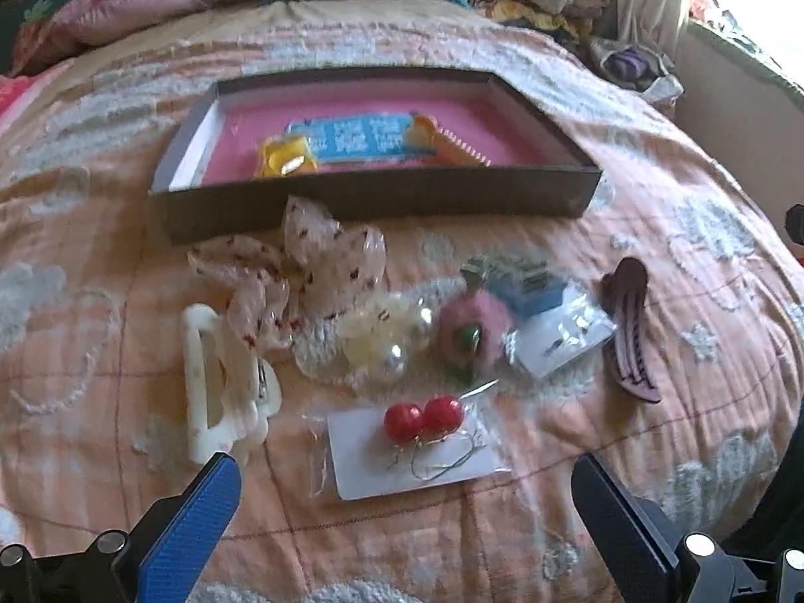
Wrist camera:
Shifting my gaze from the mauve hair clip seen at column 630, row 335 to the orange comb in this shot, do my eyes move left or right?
Left
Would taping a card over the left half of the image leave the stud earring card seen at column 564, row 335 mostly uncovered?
Yes
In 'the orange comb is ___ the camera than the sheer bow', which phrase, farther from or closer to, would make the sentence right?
Farther from
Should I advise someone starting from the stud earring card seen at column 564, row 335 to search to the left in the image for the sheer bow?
Yes
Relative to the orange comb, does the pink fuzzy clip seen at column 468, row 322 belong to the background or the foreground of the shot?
The foreground
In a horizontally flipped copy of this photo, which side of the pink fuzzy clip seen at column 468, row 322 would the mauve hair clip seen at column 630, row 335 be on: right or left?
Left
